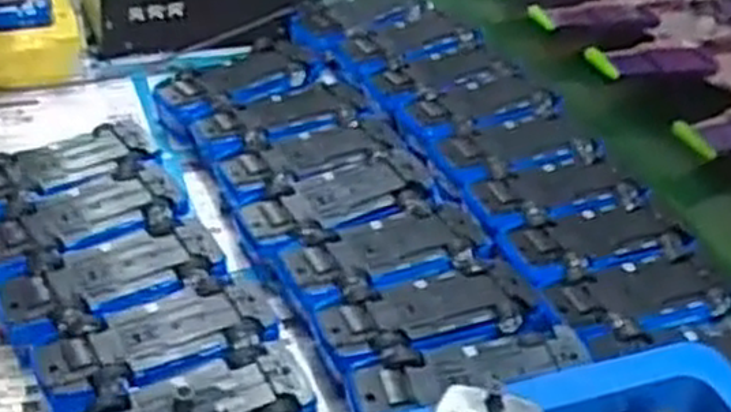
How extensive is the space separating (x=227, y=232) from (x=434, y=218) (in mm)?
142

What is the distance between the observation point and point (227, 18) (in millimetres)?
841

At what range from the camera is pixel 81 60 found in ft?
2.588

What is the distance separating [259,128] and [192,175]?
0.193 ft

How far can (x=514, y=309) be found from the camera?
1.886ft

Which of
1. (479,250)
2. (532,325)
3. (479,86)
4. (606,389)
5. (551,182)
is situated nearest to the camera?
(606,389)

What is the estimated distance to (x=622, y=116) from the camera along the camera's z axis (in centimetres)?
86.8

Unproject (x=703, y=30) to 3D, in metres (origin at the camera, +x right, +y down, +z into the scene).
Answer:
(0.318, -0.166, 0.959)

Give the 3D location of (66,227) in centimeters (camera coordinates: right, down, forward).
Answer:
(-18.3, 1.3, 60.1)

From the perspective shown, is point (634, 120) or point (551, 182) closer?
point (551, 182)

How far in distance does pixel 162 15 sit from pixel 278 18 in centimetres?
9.8

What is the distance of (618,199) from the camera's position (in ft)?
2.245

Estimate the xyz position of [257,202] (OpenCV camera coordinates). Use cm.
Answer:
(-7.1, -0.2, 64.4)

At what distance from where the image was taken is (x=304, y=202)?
641mm

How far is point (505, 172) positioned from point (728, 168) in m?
0.220

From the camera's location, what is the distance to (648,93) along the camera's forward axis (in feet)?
2.838

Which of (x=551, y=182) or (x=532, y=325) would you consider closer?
(x=532, y=325)

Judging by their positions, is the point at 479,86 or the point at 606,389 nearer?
the point at 606,389

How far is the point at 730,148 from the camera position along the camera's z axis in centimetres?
79.5

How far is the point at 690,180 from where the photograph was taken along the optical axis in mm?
799

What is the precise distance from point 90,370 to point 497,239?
0.870 ft

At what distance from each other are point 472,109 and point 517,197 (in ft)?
0.363

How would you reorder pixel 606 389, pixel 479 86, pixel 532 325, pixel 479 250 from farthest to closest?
pixel 479 86
pixel 479 250
pixel 532 325
pixel 606 389
